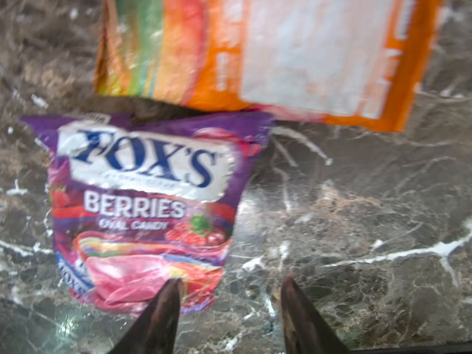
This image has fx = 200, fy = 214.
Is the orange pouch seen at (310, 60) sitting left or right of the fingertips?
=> Right
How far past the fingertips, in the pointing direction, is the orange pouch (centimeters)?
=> Approximately 3.9 centimetres
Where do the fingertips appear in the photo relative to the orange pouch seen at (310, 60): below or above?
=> Below
